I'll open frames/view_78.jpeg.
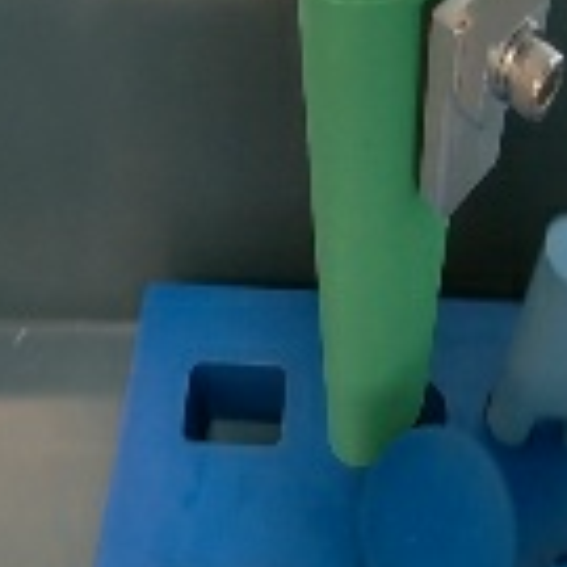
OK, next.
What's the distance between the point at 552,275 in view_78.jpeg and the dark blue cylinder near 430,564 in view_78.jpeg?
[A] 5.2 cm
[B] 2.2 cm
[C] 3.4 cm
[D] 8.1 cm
D

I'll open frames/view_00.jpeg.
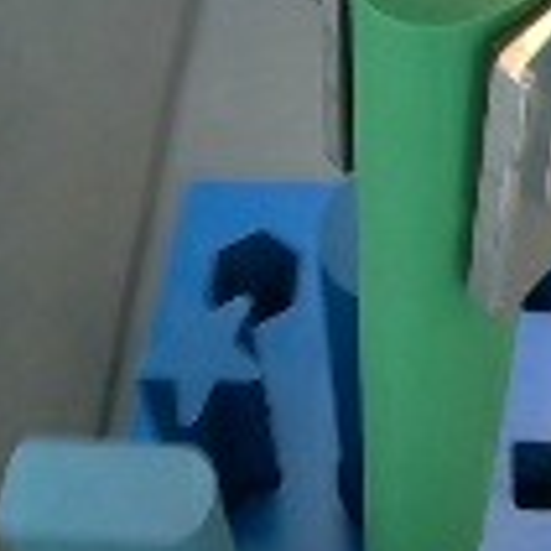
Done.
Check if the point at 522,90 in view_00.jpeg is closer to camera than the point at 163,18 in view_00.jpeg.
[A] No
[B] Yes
B

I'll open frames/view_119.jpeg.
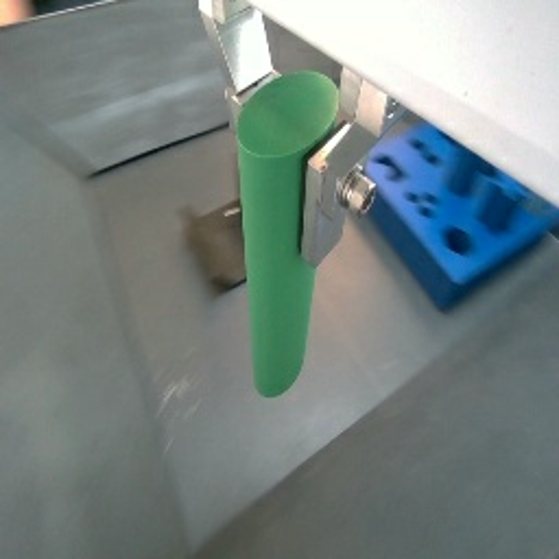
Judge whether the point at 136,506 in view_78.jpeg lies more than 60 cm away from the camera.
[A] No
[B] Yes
A

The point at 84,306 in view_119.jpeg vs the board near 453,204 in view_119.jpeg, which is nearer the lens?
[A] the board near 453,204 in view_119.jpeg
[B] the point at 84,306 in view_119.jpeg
B

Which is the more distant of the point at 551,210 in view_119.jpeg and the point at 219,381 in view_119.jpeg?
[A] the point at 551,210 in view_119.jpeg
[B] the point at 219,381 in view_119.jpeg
A

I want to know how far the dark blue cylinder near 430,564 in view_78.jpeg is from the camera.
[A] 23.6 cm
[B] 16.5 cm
B

